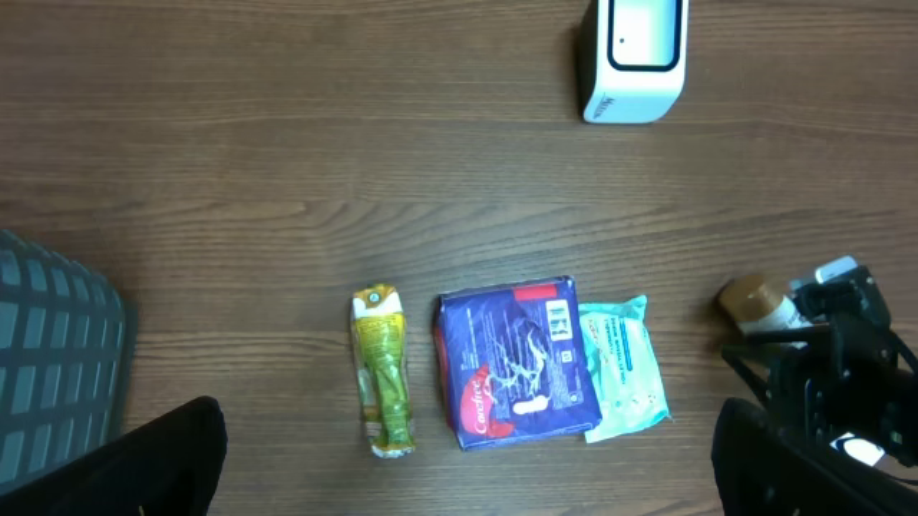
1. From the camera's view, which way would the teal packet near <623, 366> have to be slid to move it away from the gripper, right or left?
right
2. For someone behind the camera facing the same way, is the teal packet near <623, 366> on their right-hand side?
yes
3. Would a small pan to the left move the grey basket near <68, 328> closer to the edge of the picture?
no
